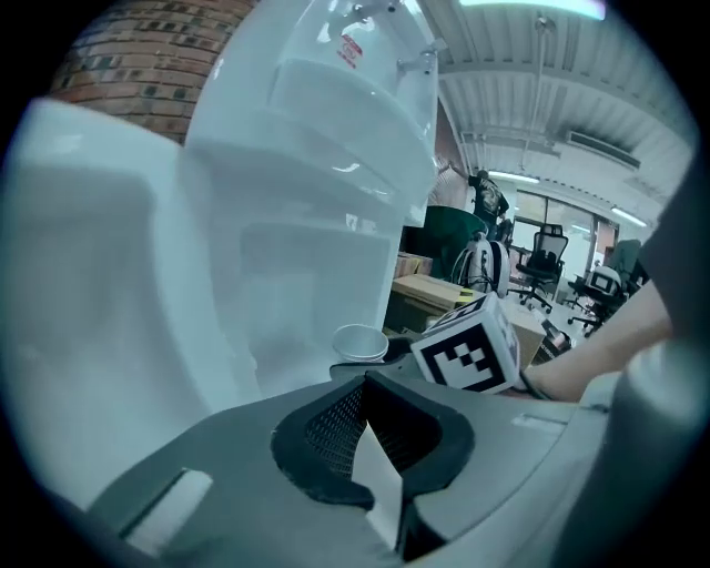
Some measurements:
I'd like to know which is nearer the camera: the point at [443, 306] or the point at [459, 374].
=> the point at [459, 374]
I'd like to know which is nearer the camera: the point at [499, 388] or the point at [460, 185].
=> the point at [499, 388]
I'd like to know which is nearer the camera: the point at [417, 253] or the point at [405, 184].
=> the point at [405, 184]
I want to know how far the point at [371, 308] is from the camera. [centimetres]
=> approximately 28.5 centimeters
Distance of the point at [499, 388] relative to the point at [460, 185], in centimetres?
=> approximately 410.5 centimeters
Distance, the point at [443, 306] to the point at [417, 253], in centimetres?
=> approximately 101.0 centimeters
